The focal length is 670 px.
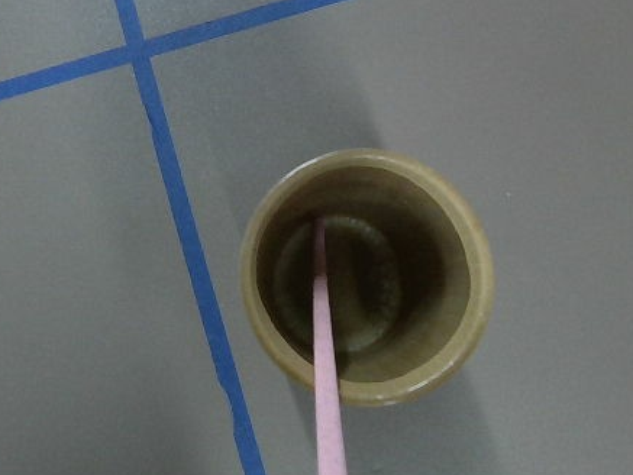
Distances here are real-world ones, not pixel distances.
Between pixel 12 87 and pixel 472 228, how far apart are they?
0.261 m

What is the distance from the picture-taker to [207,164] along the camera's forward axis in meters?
0.346

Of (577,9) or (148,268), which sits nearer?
(148,268)

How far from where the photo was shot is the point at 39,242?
33.9 centimetres

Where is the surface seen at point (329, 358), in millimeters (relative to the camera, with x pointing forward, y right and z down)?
(207, 4, 37)

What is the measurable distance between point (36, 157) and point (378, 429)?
224 mm

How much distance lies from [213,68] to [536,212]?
185 millimetres

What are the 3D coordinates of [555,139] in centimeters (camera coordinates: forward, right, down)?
(35.4, 12.4, -5.1)

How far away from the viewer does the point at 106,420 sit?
13.04 inches

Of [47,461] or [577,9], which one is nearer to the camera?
[47,461]

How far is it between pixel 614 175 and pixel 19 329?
0.315 m

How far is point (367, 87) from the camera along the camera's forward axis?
354 millimetres

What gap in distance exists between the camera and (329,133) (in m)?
0.350

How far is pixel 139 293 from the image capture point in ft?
1.110

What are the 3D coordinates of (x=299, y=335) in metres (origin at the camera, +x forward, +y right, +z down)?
(0.315, -0.008, 0.045)

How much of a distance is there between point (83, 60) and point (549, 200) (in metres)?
0.256

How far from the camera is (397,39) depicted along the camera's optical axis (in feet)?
1.172

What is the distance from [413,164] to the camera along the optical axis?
21.7 cm

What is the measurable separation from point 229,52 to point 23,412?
212 millimetres

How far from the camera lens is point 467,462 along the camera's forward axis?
33.6 centimetres
